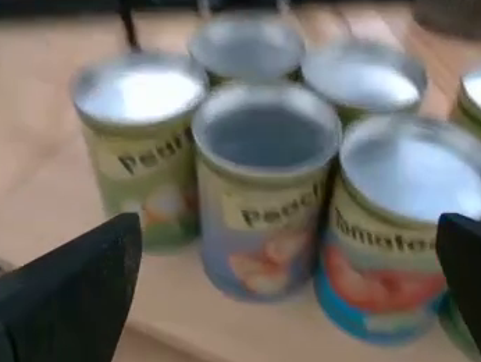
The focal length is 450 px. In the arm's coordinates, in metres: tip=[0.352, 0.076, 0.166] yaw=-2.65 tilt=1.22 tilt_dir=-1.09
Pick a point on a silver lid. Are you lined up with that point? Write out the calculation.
Silver lid: pixel (426, 171)
Going straight down, the gripper lands at: (284, 316)
Offset right in the picture ≈ 0.062 m
Offset up in the picture ≈ 0.065 m
Picture right, in the arm's axes = (cos(yaw), sin(yaw)) = (cos(-2.65), sin(-2.65)) = (-0.882, -0.472)
Picture up, in the arm's axes = (-sin(yaw), cos(yaw)) = (0.472, -0.882)
Move = offset right × picture right + offset up × picture up = 0.062 × (-0.882, -0.472) + 0.065 × (0.472, -0.882) = (-0.024, -0.087) m
New position = tip + move = (0.352, 0.076) + (-0.024, -0.087) = (0.328, -0.011) m
Length of the move = √((-0.024)² + (-0.087)²) = 0.090 m
Lined up (within 0.02 m)? 0.090 ≥ 0.02, so no
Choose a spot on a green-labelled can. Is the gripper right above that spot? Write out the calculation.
Green-labelled can: pixel (246, 46)
Going straight down, the gripper lands at: (284, 316)
Offset right in the picture ≈ -0.013 m
Offset up in the picture ≈ 0.166 m
Picture right, in the arm's axes = (cos(yaw), sin(yaw)) = (cos(-2.65), sin(-2.65)) = (-0.882, -0.472)
Picture up, in the arm's axes = (-sin(yaw), cos(yaw)) = (0.472, -0.882)
Move = offset right × picture right + offset up × picture up = -0.013 × (-0.882, -0.472) + 0.166 × (0.472, -0.882) = (0.090, -0.140) m
New position = tip + move = (0.352, 0.076) + (0.090, -0.140) = (0.442, -0.064) m
Length of the move = √(0.090² + (-0.140)²) = 0.166 m
Lined up (within 0.02 m)? 0.166 ≥ 0.02, so no
